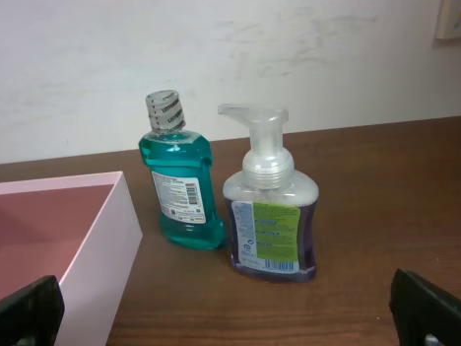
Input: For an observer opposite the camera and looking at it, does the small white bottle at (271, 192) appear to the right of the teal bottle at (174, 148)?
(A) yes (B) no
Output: B
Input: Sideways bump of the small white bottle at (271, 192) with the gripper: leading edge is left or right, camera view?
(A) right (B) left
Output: A
